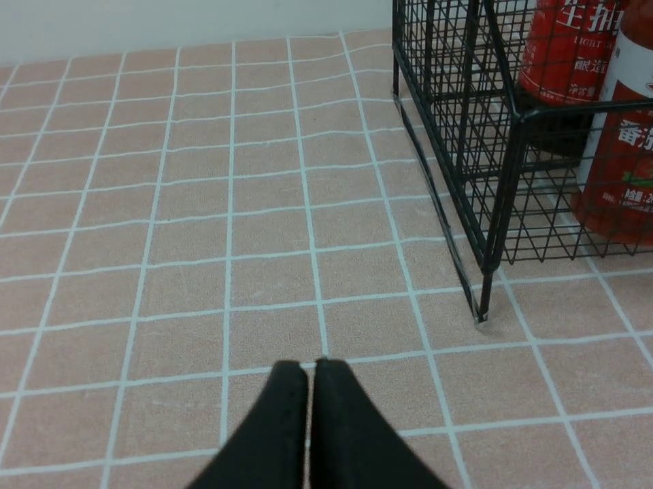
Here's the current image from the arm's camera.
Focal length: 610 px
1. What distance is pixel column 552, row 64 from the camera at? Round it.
Maybe 33 cm.
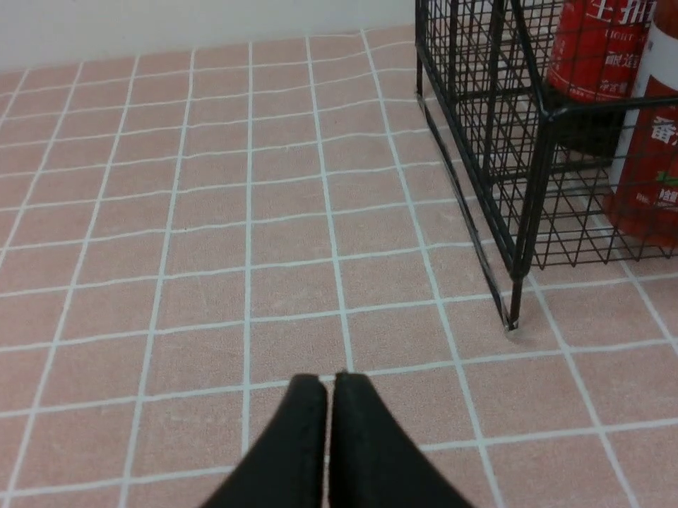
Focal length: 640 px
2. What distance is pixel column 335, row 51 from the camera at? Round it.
Maybe 54 cm.
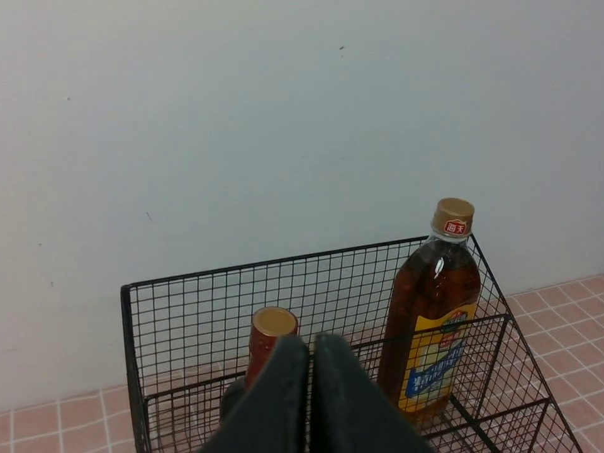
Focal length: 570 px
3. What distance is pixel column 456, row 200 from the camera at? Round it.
Maybe 52 cm.
